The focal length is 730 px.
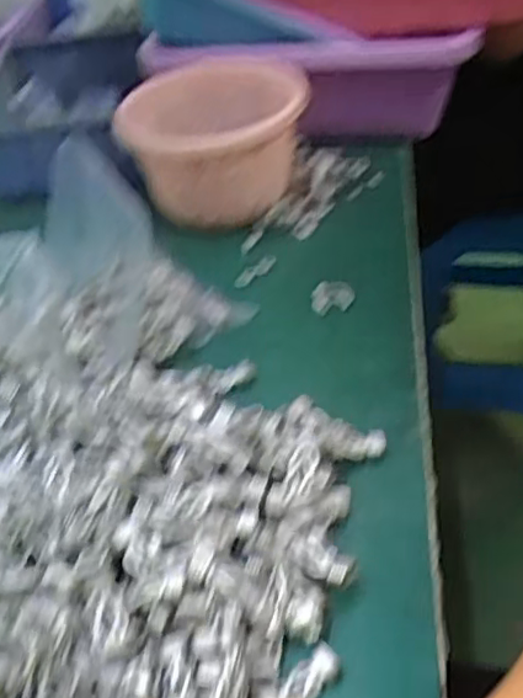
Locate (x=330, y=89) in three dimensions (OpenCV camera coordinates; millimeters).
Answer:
(60, -215, 702)

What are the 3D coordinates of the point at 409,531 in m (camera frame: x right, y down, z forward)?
(0.080, 0.099, 0.384)

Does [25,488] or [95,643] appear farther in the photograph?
[25,488]

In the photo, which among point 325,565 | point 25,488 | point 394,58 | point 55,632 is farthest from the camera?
point 394,58

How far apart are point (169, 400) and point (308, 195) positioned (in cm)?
30.1

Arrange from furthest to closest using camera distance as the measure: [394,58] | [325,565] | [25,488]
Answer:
1. [394,58]
2. [25,488]
3. [325,565]

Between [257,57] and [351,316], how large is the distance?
28.5 centimetres

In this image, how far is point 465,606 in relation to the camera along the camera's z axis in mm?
1128

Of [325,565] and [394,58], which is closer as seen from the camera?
[325,565]

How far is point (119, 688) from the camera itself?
29.9 cm

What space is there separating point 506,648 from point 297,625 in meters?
0.924

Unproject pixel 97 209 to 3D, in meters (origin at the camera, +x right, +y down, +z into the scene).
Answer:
(-0.105, -0.083, 0.503)

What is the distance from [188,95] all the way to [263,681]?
51.0 centimetres

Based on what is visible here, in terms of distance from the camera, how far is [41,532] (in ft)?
1.235

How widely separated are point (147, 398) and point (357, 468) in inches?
5.08

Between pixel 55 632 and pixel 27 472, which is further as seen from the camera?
pixel 27 472

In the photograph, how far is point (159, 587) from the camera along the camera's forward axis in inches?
12.77

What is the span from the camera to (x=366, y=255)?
60.7 cm

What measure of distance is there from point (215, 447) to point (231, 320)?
0.572ft

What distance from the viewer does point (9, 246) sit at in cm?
52.4

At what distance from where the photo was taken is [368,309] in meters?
0.551

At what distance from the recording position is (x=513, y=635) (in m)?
1.105

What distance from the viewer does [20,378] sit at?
0.436 m
